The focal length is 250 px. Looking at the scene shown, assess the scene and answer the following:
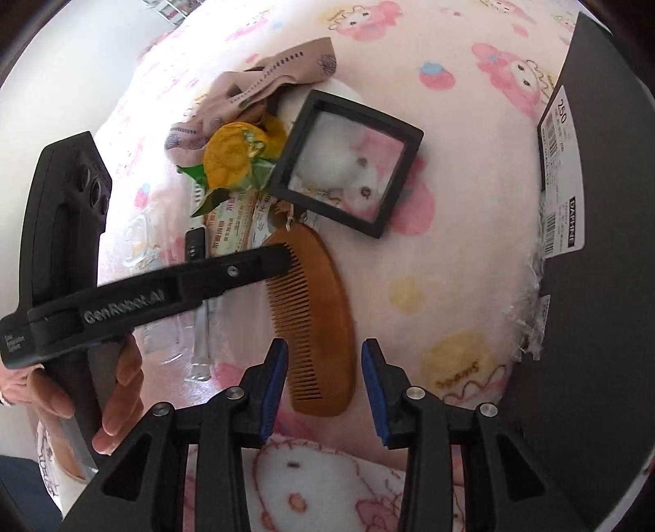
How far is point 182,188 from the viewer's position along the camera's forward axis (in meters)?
0.205

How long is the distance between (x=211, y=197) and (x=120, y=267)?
17.1cm

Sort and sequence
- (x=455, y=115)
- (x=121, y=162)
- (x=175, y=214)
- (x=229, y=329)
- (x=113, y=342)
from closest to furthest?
1. (x=113, y=342)
2. (x=455, y=115)
3. (x=229, y=329)
4. (x=175, y=214)
5. (x=121, y=162)

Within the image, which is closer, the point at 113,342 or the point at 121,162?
the point at 113,342

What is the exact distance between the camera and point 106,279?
0.220m

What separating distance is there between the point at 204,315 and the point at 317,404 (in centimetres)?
11.2

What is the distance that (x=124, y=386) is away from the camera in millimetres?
97

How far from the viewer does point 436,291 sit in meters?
0.125

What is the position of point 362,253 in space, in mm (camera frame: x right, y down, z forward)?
(22, -15, 140)

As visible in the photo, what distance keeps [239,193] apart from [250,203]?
1.3cm

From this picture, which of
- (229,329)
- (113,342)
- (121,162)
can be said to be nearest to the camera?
(113,342)

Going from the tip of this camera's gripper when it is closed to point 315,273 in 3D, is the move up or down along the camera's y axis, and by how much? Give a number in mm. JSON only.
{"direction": "up", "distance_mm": 40}

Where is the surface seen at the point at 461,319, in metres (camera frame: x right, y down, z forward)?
(0.073, 0.021, 0.119)

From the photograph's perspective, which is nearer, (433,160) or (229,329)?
(433,160)

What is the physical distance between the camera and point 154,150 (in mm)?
231

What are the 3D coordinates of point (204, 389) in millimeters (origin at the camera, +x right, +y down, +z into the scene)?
(-97, 90, 177)

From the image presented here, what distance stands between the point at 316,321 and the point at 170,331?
144 mm

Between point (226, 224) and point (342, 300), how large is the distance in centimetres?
10.6

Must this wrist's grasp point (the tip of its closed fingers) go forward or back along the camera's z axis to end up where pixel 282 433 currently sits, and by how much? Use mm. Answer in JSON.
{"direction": "forward", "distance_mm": 23}

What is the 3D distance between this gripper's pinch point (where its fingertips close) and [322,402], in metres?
0.040

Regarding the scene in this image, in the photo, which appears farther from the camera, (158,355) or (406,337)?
(158,355)

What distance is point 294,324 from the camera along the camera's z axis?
146mm

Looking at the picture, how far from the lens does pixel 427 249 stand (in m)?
0.127

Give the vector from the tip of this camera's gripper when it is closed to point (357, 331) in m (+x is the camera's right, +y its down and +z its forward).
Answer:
(0.018, -0.008, 0.009)

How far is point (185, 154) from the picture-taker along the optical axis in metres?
0.176

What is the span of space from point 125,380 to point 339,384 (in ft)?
0.400

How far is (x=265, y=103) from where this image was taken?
0.148 metres
